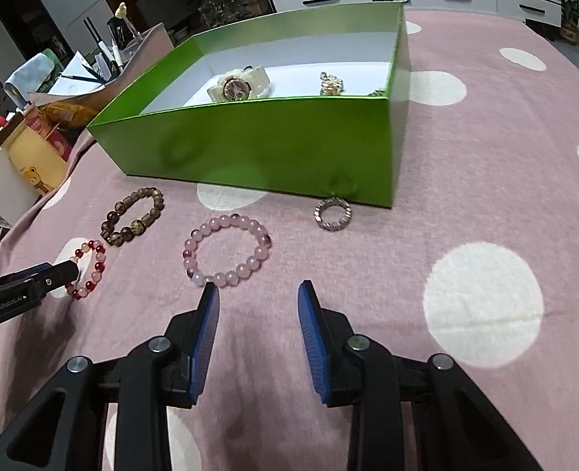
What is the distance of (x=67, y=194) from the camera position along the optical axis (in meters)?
0.303

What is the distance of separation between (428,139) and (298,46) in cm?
19.7

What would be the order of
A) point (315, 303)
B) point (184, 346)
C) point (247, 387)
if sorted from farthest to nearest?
1. point (247, 387)
2. point (315, 303)
3. point (184, 346)

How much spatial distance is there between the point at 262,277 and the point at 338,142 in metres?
0.085

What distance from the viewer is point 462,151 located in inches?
6.72

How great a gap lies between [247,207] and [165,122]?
0.267 ft

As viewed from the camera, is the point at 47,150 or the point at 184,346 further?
the point at 47,150

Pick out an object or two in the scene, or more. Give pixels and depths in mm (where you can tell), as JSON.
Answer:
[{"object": "small gold trinket", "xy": [331, 85], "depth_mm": 238}, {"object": "glossy green cardboard box", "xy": [264, 138], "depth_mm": 152}, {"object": "pale pink-and-lilac bead bracelet", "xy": [225, 250]}, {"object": "small silver studded ring", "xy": [332, 213]}, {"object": "cream wristwatch", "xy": [239, 85], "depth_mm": 253}]

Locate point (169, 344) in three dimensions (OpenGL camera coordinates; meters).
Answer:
(-0.035, -0.034, -0.077)

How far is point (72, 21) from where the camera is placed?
1545 millimetres

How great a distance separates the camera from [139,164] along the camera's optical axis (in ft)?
0.784

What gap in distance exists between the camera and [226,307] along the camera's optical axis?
15.6 centimetres

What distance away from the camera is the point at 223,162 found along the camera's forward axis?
186 millimetres

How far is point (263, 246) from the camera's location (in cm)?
16.8

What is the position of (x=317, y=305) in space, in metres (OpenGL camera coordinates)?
(0.011, -0.026, -0.106)

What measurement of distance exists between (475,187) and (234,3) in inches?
77.57

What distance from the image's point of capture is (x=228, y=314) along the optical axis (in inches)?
6.05

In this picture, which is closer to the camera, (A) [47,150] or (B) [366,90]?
(B) [366,90]
